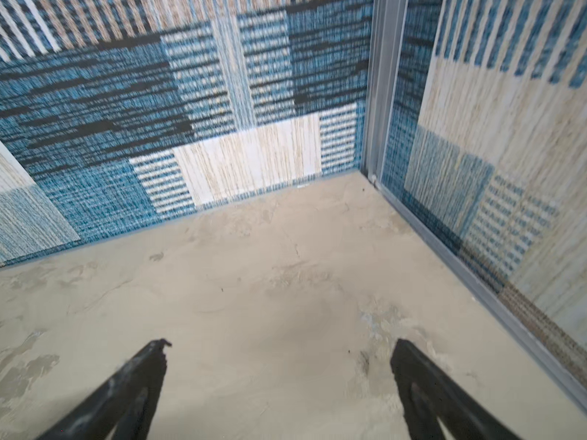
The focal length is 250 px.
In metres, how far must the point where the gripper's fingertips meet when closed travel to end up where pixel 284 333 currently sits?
0.188

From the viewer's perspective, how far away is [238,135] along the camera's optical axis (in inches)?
16.20

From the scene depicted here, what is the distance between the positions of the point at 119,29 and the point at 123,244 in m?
0.287

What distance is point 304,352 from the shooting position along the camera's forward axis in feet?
0.839

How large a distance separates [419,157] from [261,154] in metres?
0.258

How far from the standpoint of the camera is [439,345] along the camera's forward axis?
25.2cm

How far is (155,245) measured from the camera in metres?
0.385

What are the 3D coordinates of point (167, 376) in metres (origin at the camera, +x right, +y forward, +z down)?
(-0.130, 0.249, 0.150)

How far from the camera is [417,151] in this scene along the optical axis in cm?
39.7

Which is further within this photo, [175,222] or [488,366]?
[175,222]

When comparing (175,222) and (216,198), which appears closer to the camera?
(175,222)

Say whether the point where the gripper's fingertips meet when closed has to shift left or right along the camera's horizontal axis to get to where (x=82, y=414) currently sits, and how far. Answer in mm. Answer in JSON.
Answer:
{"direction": "left", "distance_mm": 46}

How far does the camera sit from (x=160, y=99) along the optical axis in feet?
1.146

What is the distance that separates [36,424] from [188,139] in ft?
1.175

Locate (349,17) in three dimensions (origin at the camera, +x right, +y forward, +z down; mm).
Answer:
(80, 360, -274)

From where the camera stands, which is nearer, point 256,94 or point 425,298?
point 425,298

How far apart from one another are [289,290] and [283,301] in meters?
0.017

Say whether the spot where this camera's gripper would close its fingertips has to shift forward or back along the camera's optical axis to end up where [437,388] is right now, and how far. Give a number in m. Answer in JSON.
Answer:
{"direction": "back", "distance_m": 0.021}

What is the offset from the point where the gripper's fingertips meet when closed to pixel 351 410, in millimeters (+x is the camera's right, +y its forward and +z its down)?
(56, 125, 106)

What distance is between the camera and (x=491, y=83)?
266 mm

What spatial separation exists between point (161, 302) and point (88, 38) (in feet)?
1.054

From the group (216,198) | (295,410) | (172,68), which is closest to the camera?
(295,410)

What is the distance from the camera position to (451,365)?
24.0 cm

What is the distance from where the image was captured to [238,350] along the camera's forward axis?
0.262 meters

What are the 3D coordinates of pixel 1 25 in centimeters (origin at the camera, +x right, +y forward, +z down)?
(-33.3, 26.0, -20.8)

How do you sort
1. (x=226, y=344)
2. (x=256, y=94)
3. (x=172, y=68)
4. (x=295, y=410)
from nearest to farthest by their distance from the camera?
1. (x=295, y=410)
2. (x=226, y=344)
3. (x=172, y=68)
4. (x=256, y=94)

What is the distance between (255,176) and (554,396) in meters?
0.434
